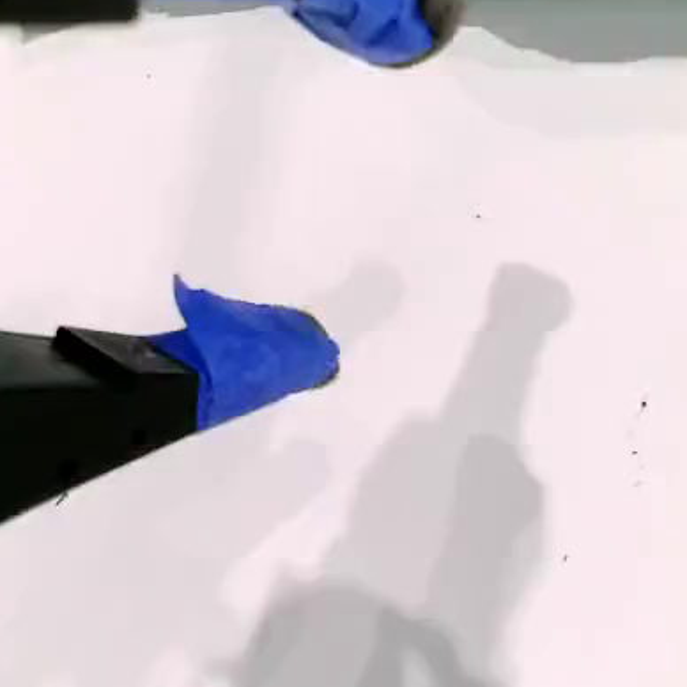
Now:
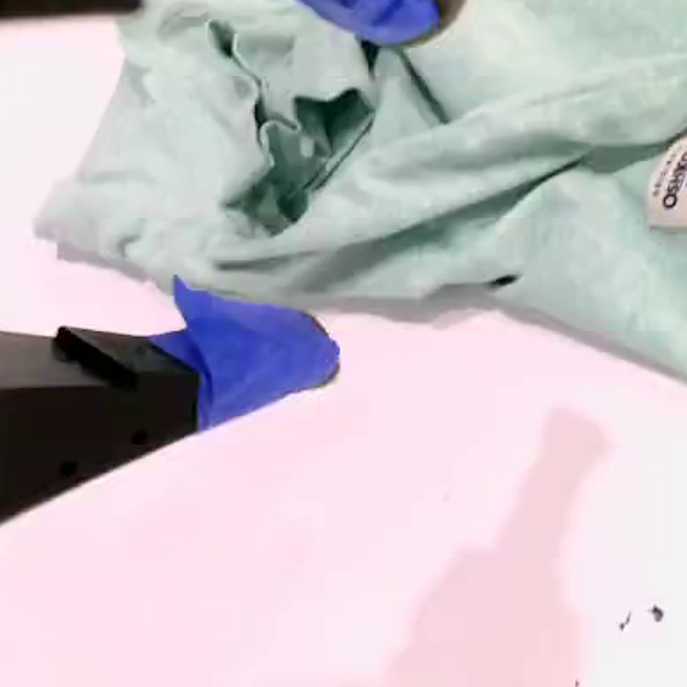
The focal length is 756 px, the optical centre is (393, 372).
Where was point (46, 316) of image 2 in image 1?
[49, 181]
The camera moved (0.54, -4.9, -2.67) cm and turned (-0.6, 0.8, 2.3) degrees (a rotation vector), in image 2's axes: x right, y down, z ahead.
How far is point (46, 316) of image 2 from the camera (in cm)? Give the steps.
In image 1: (49, 181)
Lens distortion: too large to triangulate
Depth: about 30.2 cm
